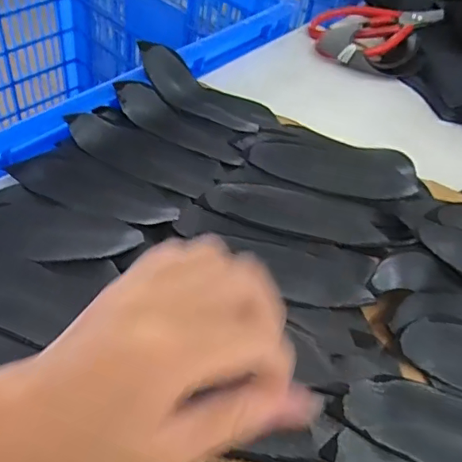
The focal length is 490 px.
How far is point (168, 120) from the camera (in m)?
0.42
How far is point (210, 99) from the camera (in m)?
0.44
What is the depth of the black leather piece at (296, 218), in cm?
37.4
